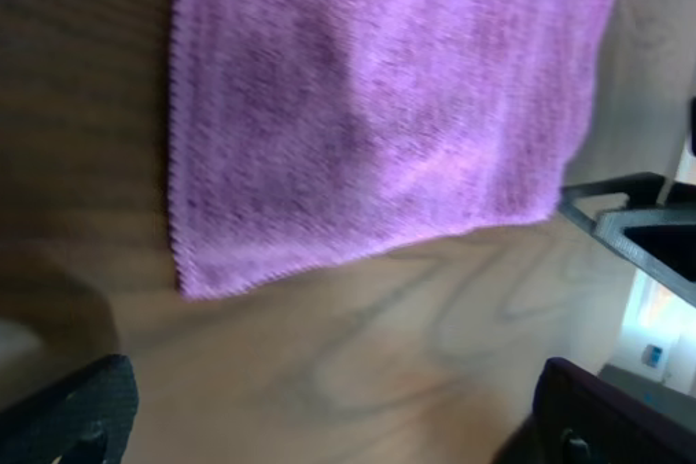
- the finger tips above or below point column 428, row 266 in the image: Below.
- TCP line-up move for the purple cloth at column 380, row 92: Right: 17 mm and up: 45 mm.
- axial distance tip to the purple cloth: 82 mm.
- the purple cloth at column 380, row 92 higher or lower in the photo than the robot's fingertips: Higher.
